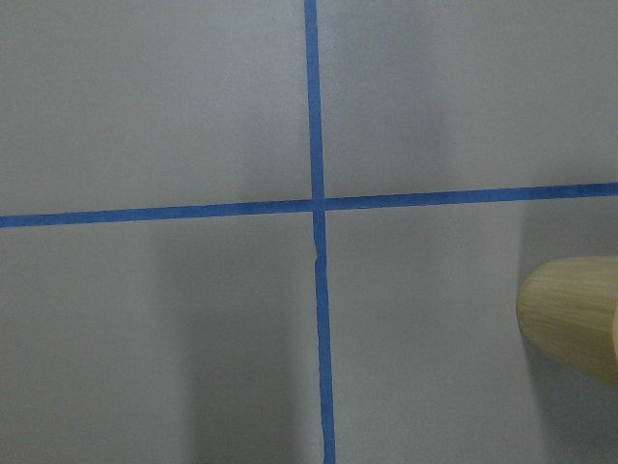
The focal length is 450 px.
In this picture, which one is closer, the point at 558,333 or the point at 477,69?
the point at 558,333

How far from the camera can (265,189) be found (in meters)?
0.371

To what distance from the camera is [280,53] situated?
1.232 feet

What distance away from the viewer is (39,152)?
38.5 centimetres

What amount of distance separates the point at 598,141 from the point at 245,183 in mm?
286

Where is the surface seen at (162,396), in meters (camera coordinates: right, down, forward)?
(-0.121, 0.137, 0.368)

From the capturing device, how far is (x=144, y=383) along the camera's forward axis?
36.9 centimetres

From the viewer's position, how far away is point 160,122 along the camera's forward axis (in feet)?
1.245

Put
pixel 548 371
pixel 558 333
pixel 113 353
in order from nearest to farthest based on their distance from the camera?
pixel 558 333
pixel 548 371
pixel 113 353

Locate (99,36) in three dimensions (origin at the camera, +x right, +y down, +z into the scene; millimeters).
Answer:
(-183, -169, 387)

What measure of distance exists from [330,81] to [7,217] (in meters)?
0.301

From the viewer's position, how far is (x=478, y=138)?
14.24 inches

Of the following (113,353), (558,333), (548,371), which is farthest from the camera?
(113,353)

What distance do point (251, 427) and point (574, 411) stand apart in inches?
10.00

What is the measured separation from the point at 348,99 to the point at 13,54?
298 mm

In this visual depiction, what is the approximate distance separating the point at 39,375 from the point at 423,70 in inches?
16.15

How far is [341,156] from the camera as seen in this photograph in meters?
0.368

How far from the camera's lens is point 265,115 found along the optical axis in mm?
374

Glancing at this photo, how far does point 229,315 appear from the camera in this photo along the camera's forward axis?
36.8cm

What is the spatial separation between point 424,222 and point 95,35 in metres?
0.325

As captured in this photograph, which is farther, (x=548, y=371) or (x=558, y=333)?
(x=548, y=371)

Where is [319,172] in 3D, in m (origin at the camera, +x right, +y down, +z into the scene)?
(0.007, -0.048, 0.369)
